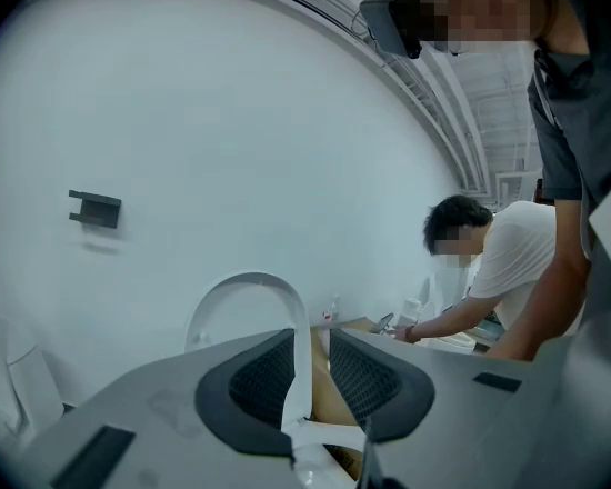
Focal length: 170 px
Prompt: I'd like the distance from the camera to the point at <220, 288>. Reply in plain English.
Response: It's 0.360 m away.

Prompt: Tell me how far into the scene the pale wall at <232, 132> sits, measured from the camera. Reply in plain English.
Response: Around 0.542 m.

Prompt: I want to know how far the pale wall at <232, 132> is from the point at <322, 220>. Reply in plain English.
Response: I'd say 0.527 m.

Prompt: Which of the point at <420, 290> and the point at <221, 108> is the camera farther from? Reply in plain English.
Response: Farther: the point at <420, 290>

